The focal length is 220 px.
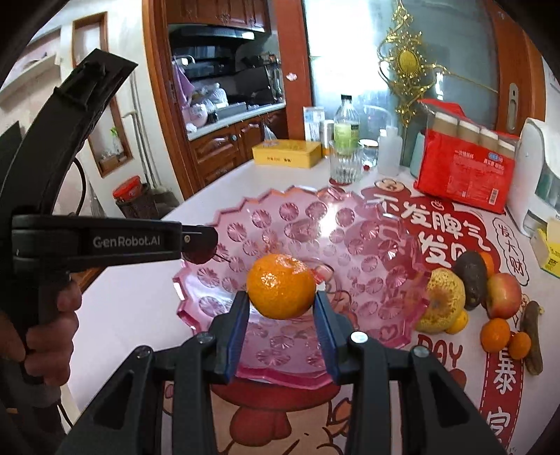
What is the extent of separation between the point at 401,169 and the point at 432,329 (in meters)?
0.499

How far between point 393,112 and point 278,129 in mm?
1636

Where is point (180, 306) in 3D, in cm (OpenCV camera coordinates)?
(-9.4, 6.1, 17.9)

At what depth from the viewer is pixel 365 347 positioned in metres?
0.068

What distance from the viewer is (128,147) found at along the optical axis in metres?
1.122

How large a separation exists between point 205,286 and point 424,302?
0.225 meters

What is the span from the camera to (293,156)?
544mm

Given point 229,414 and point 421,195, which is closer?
point 229,414

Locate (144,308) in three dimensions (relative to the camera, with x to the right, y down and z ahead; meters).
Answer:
(-0.201, 0.100, 0.259)

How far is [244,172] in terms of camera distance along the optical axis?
22.36 inches

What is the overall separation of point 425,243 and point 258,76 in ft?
7.194

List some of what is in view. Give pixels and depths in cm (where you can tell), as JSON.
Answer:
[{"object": "red pack", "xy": [466, 175]}, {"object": "spotted yellow fruit", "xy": [441, 301], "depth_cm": 16.2}, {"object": "apple", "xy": [504, 296]}, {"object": "glass tumbler", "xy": [345, 165]}, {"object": "yellow box", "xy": [287, 152], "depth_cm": 54.8}, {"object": "orange", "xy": [280, 285], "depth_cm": 10.8}]

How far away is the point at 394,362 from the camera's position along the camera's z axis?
0.064 metres

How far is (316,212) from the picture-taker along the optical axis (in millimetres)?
319

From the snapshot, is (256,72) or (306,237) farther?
(256,72)

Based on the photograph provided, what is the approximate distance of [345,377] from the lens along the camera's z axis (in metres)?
0.062

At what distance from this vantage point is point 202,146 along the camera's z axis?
1.249m

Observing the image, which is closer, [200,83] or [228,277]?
[228,277]
